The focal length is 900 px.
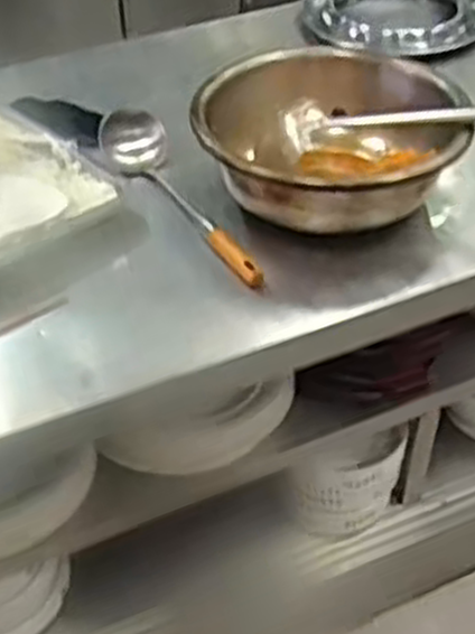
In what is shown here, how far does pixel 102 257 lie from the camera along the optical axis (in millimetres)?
1107

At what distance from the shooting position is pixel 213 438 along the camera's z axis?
4.417ft

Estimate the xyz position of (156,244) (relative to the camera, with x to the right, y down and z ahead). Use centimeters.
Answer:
(-10.4, -9.1, 116.4)

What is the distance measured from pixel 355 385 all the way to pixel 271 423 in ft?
0.452

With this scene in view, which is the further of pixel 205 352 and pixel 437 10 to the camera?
pixel 437 10

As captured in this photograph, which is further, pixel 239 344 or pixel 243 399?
pixel 243 399

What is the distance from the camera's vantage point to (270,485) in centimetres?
142.6

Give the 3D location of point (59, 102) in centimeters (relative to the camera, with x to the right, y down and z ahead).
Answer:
(-27.0, -32.3, 140.0)

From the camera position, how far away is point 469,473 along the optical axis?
1.696m

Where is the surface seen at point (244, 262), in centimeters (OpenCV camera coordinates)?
(0.9, -6.5, 111.8)

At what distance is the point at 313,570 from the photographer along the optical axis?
4.888 ft

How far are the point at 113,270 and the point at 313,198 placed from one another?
263mm

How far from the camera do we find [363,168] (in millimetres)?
1316

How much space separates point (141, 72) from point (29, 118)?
242 millimetres

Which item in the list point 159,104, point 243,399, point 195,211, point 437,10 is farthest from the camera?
point 437,10

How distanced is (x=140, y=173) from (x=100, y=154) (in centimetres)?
6.5

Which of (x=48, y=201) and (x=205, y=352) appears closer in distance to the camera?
(x=205, y=352)

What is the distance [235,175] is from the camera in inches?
45.43

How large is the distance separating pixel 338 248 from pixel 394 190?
0.115 meters

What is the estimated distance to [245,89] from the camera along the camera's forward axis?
4.125 feet

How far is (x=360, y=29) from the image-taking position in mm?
1654

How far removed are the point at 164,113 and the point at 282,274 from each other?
472mm

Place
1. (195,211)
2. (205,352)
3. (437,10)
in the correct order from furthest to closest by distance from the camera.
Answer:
1. (437,10)
2. (195,211)
3. (205,352)
